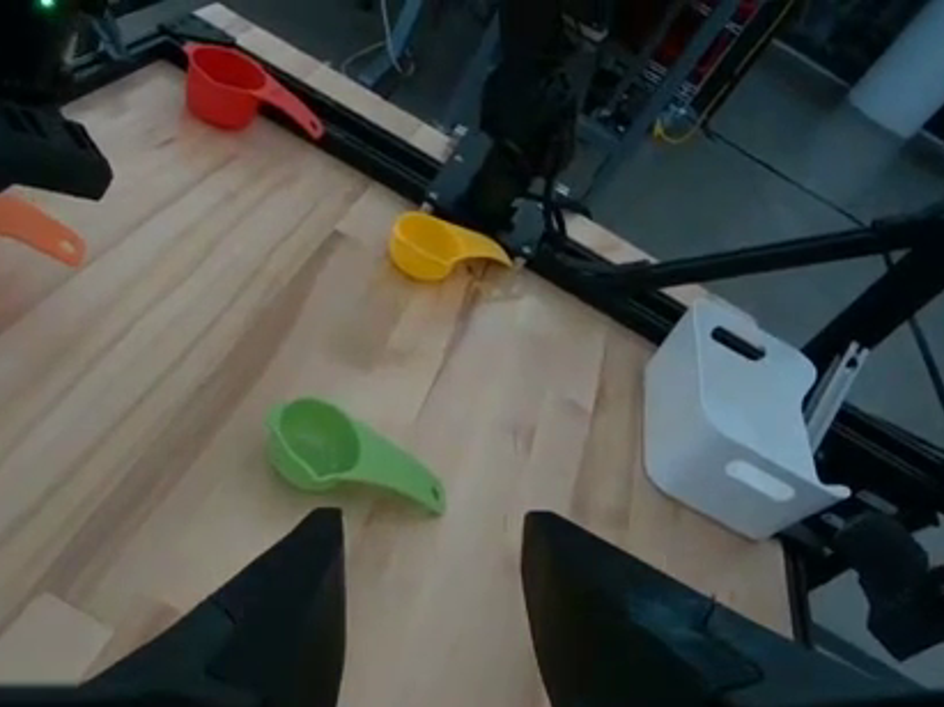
Prompt: In a list sorted by increasing x-coordinate, would an object exactly at the image centre come before or after the white basket near 726,377?
Response: Before

Prompt: If this photo were printed and then turned round through a half circle, which side would the red cup be on, left or right?
Response: Right

Prompt: Moving the red cup away from the photo's centre by pulling: which side is the puller on, left or right?
Response: Left

